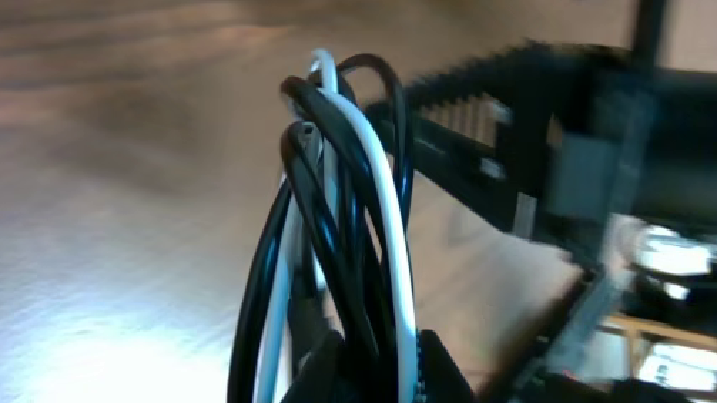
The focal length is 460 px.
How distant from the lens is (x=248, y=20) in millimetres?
291

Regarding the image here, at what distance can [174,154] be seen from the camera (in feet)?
0.890

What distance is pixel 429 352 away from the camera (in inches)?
3.22

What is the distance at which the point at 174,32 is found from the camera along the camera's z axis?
0.873ft

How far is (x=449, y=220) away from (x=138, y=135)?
0.264m

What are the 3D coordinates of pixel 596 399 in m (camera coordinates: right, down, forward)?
(0.221, 0.184, 0.419)

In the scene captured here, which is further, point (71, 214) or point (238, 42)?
point (238, 42)

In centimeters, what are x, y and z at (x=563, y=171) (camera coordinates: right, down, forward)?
(6.8, -1.0, 14.9)

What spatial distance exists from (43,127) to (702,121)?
0.282 meters

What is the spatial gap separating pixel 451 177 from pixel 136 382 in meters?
0.217

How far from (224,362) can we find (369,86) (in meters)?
0.217

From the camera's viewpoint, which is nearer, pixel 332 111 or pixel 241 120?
pixel 332 111

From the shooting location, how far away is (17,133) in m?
0.228

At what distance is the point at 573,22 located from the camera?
0.524 metres

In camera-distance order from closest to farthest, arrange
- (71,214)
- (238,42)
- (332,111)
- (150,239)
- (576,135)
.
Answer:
(332,111)
(576,135)
(71,214)
(150,239)
(238,42)

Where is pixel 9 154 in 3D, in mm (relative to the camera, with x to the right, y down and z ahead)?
(-166, -22, 227)

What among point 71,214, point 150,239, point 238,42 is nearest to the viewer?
point 71,214

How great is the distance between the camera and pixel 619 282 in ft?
1.961

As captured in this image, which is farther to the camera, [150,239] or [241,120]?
[241,120]

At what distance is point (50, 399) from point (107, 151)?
13.0 centimetres

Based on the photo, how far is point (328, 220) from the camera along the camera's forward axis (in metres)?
0.088

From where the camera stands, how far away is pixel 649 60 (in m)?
0.142

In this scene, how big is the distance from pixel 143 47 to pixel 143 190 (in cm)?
7.8
